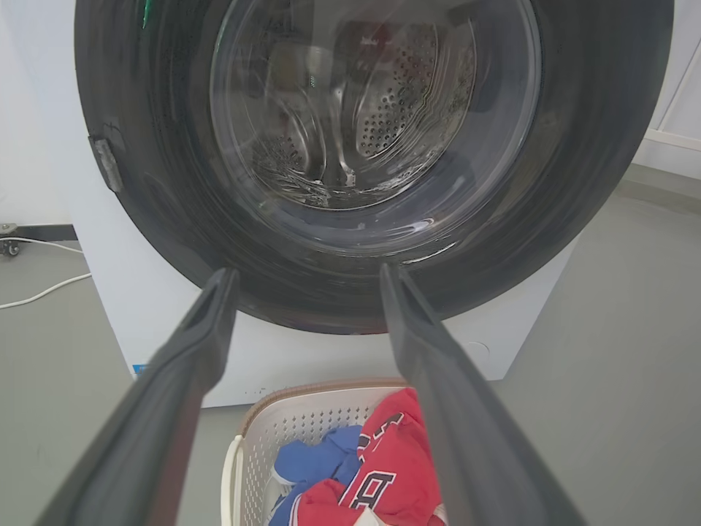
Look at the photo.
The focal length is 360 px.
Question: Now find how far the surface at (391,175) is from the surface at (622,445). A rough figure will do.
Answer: about 60 cm

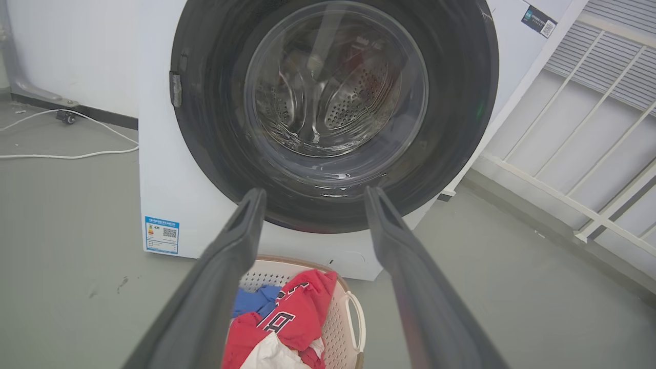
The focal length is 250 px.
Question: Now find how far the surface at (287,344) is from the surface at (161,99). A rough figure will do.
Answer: about 47 cm

